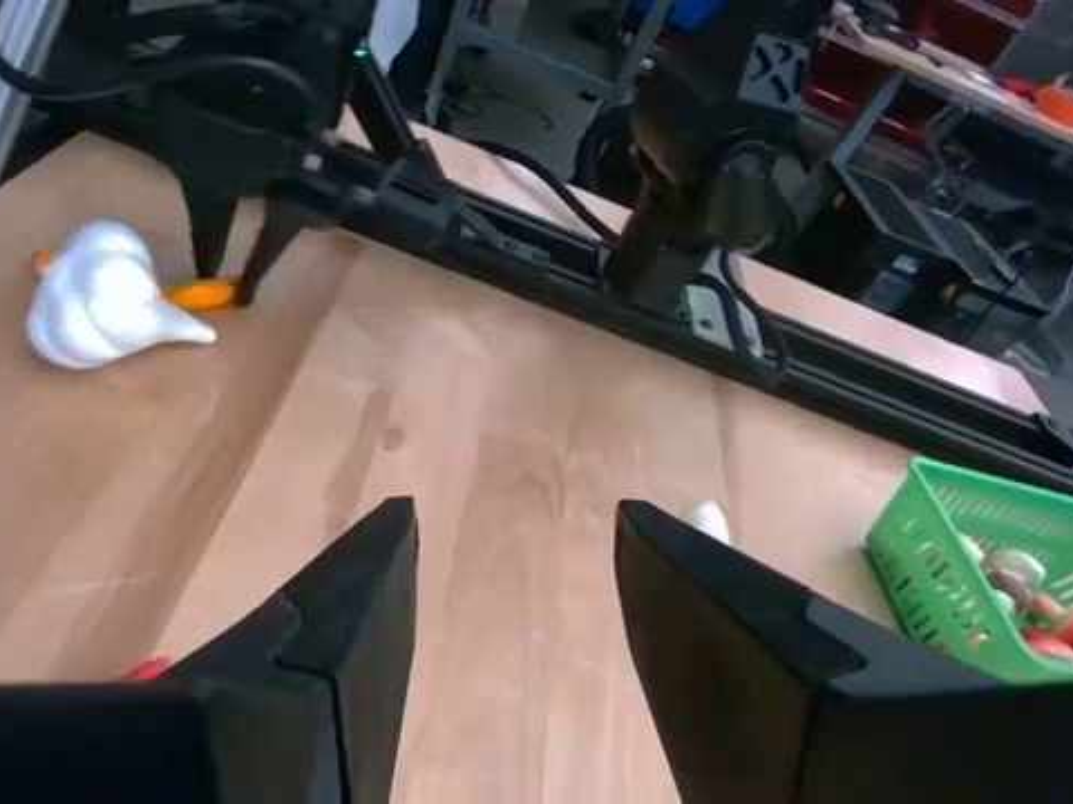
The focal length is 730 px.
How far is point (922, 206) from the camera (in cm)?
206.1
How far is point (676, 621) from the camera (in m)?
0.08
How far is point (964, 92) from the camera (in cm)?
250.5
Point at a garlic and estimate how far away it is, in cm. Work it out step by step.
Pixel: (101, 316)
Edges: (49, 360), (155, 278)
Apparent size = √((155 - 49)² + (360 - 278)²) = 134 px
True size ≈ 5.3 cm
Depth = focal length × true size / apparent size = 730 × 5.3 / 134 = 28.9 cm
